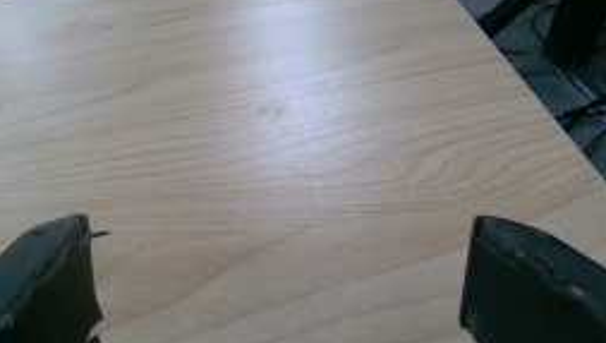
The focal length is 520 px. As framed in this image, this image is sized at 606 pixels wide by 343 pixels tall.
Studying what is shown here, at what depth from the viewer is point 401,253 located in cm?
15.2

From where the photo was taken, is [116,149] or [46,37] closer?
[116,149]

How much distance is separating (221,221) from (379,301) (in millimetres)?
55

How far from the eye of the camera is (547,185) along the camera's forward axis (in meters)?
0.170

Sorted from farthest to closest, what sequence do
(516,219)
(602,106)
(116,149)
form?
(602,106), (116,149), (516,219)

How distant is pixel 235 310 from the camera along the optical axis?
0.138 metres

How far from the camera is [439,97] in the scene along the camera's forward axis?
0.680ft

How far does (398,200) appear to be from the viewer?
0.549 feet

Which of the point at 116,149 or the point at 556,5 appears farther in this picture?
the point at 556,5

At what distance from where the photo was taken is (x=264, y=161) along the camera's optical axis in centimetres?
18.4

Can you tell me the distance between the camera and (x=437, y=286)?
14.3 cm

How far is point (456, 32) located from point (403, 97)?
0.180ft

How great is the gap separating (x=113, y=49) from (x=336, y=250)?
0.543 ft

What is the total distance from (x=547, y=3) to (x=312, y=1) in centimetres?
147.5

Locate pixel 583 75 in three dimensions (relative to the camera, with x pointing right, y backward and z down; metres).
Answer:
(0.676, -1.391, -0.229)

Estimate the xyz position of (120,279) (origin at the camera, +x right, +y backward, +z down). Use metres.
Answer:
(-0.054, -0.147, 0.032)

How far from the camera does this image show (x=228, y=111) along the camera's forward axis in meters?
0.208

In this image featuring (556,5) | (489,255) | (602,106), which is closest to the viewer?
(489,255)

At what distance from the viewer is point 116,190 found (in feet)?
0.576

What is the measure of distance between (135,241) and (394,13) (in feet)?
0.551

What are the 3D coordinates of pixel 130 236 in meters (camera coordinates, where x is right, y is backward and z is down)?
(-0.055, -0.159, 0.020)

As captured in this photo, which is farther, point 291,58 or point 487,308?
point 291,58

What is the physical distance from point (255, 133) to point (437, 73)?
7.8 centimetres
